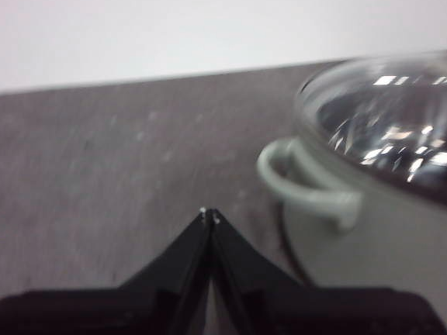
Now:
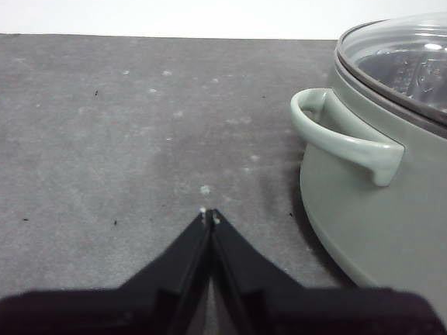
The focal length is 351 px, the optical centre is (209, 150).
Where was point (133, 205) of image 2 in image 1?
[130, 256]
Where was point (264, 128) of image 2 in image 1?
[248, 162]
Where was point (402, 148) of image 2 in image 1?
[358, 195]
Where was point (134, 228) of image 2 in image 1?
hidden
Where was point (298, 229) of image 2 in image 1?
[286, 264]
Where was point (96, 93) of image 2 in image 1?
[86, 145]
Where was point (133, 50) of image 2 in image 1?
[119, 94]
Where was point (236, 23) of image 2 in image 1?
[214, 58]
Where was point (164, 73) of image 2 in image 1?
[150, 116]
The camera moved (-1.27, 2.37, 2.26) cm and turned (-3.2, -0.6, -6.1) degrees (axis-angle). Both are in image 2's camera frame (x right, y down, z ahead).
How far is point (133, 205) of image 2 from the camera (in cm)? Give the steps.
Match in image 1: (130, 256)
Lens distortion: small
Corrected for the turn = (130, 256) rotated by (3.2, 0.6, 6.1) degrees = (125, 226)
Parallax in y = 226 - 205 = 21 px
Pixels from centre = 226 - 150 = 76 px
Depth = (focal length × move down - pixels from centre × move ahead) / parallax = (351 × 2.37 - 76 × 2.26) / 21 = (831.87 - 171.76) / 21 = 660.11 / 21 = 31.4 cm
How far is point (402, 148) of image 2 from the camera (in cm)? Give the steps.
Match in image 1: (358, 195)
Lens distortion: small
Corrected for the turn = (358, 195) rotated by (3.2, 0.6, 6.1) degrees = (357, 191)
Parallax in x = 357 - 402 = -45 px
Pixels from centre = 357 - 209 = 148 px
Depth = (focal length × move right - pixels from centre × move ahead) / parallax = (351 × (-1.27) - 148 × 2.26) / (-45) = (-445.77 - 334.48) / (-45) = -780.25 / (-45) = 17.3 cm
